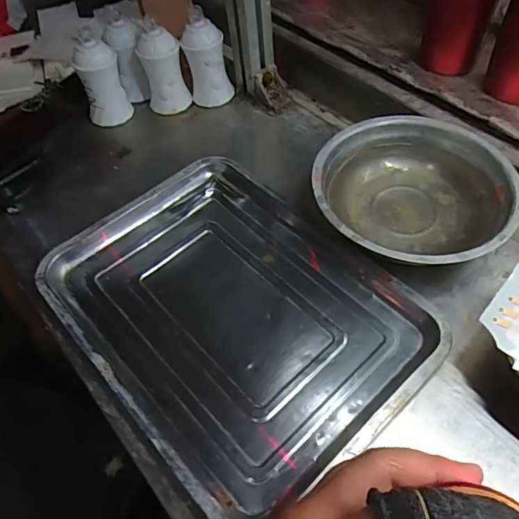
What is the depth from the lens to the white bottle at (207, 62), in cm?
59.8
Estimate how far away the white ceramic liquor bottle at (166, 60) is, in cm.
60.1
